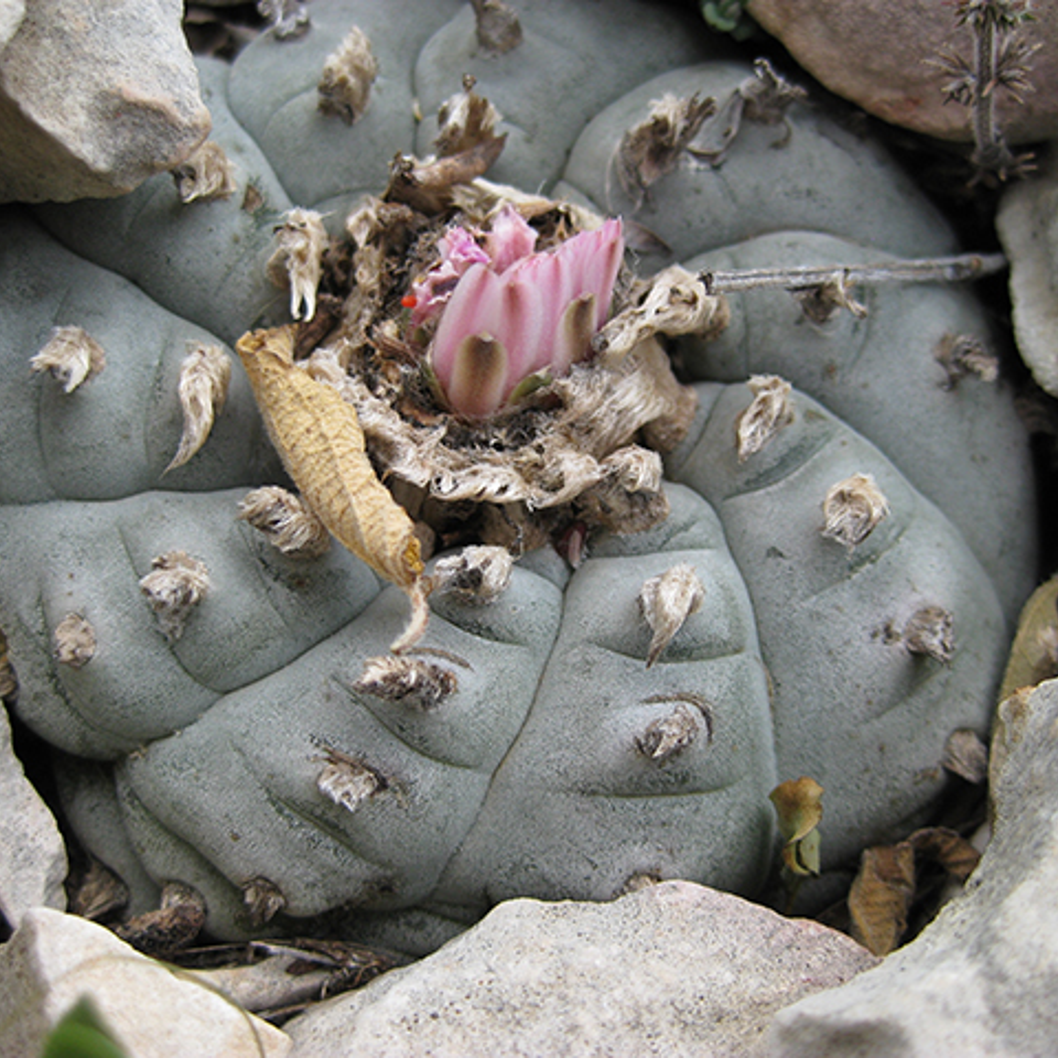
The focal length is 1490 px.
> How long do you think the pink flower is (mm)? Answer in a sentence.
The physical length of the pink flower comes to roughly 19 mm.
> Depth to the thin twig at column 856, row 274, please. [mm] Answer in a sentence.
Relative to the camera, the thin twig at column 856, row 274 sits at a depth of 125 mm.
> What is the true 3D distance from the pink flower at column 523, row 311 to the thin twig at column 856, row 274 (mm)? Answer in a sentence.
The distance separating the pink flower at column 523, row 311 and the thin twig at column 856, row 274 is roughly 30 mm.
